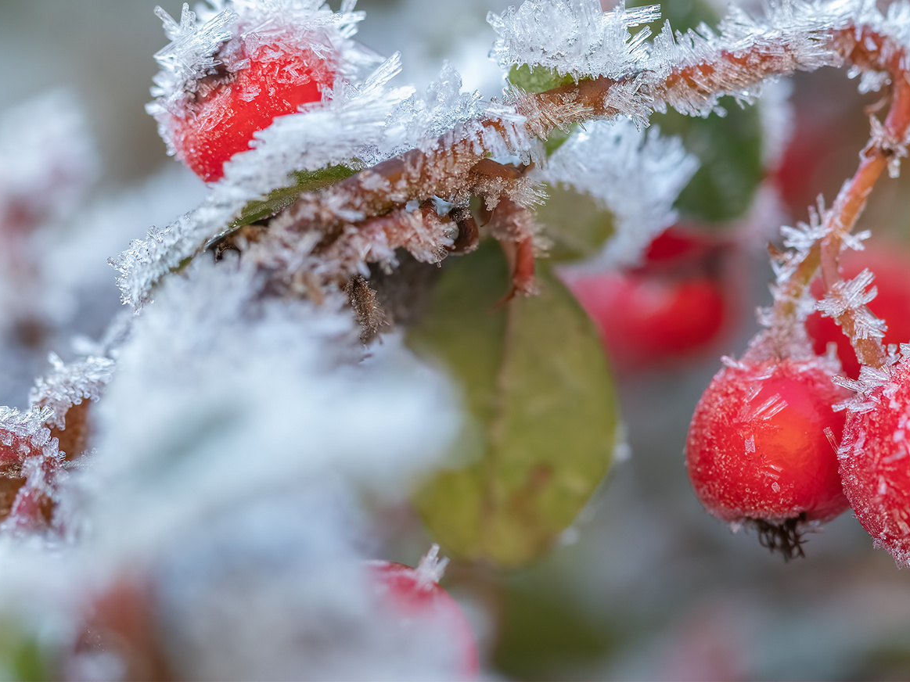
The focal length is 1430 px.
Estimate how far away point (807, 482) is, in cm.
5.4
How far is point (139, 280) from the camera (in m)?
0.051
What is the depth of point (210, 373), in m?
0.047
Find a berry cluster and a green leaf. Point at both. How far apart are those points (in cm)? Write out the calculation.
Berry cluster: at (885, 450), depth ≈ 5.1 cm
Green leaf: at (516, 411), depth ≈ 6.7 cm
Difference in the image plane ≈ 1.4 cm
Depth difference = 6.7 − 5.1 = 1.6 cm
Total distance = √(difference in the image plane² + depth difference²) = √(1.4² + 1.6²) = 2.1 cm
